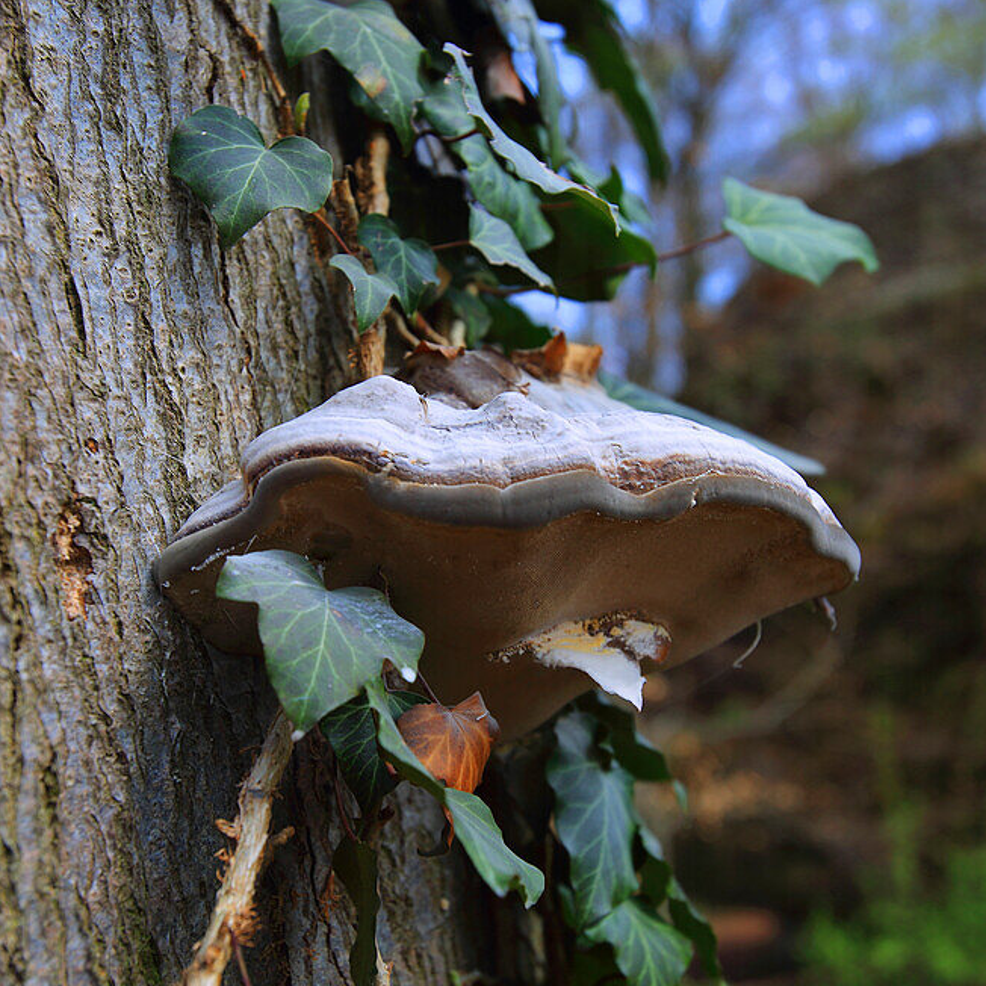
**Would you say the dead leaf on fungus at pixel (452,740) is wider than 1 centimeter? (yes/no)**
Yes

**What distance separates the dead leaf on fungus at pixel (452,740) from the camera?**
36 centimeters

